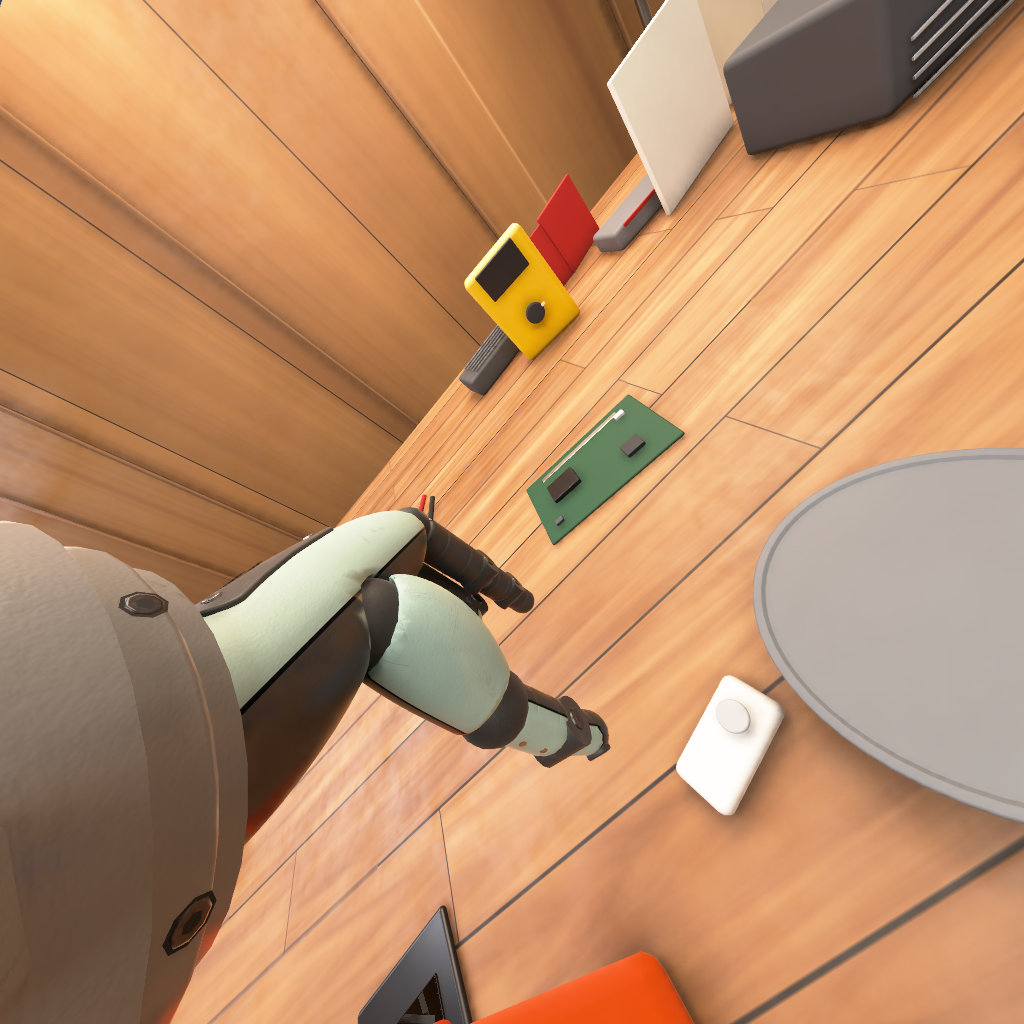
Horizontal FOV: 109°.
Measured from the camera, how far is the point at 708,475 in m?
0.361

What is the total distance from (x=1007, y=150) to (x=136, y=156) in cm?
163.8

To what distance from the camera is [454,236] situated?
4.035 ft

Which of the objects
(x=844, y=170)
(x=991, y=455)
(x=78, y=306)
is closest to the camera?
(x=991, y=455)

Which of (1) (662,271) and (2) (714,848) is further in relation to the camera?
(1) (662,271)

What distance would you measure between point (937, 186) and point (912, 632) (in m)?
0.454

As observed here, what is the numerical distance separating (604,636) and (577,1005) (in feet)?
0.729

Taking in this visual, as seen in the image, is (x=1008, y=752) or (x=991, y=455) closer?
(x=1008, y=752)

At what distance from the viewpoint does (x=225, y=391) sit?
123.0 centimetres

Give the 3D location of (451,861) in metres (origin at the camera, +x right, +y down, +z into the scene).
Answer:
(-0.058, 0.333, 0.346)

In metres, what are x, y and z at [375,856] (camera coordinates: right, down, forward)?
(-0.155, 0.392, 0.412)

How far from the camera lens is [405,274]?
4.056 ft

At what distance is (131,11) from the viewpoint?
82.9 cm

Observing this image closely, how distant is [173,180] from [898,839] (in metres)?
1.715

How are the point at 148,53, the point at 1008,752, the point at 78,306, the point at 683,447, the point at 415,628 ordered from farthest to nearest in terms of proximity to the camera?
the point at 78,306 → the point at 148,53 → the point at 683,447 → the point at 1008,752 → the point at 415,628

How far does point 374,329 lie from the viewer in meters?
1.284

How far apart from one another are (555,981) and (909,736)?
281mm

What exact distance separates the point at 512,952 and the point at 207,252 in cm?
160.8

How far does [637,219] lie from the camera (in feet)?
2.371

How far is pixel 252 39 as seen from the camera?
2.959ft

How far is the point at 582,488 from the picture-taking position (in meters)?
0.471

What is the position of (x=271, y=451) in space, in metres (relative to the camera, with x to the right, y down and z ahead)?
(-0.906, -0.228, 1.366)

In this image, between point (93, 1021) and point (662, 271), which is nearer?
point (93, 1021)
